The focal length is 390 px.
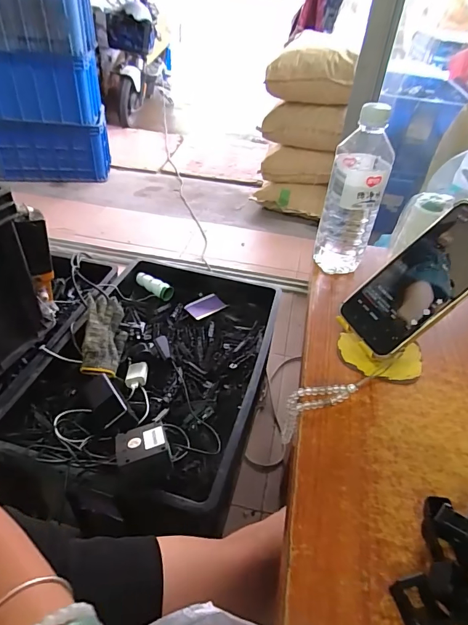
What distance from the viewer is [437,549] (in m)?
0.29

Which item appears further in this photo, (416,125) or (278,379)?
(416,125)

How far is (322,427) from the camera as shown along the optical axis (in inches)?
14.46

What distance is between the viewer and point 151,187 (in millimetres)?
2257

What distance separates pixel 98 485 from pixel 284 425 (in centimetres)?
54.5

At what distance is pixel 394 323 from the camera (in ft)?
1.28

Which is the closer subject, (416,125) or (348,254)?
(348,254)

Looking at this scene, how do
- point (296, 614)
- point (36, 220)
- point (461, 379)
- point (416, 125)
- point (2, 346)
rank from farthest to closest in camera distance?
point (416, 125), point (36, 220), point (2, 346), point (461, 379), point (296, 614)

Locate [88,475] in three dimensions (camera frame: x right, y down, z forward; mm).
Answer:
(-225, 252, 611)

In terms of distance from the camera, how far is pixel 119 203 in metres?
2.07

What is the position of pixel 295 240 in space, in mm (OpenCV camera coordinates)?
(283, -331, 1819)

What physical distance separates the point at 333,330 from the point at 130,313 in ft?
2.09

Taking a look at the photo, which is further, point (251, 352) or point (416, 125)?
point (416, 125)

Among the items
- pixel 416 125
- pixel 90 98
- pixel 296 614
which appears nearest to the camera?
pixel 296 614

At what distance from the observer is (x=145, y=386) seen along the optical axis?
812 millimetres

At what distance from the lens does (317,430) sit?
0.36 meters

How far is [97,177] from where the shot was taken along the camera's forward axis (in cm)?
219.2

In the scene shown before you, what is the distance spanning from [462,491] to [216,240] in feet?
5.21

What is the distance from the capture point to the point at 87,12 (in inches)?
73.82

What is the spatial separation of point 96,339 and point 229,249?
1.05 metres

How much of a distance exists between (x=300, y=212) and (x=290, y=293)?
673 millimetres

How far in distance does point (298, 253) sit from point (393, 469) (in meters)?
1.47

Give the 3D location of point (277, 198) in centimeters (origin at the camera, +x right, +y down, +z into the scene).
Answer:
(22.3, -58.7, 202.6)
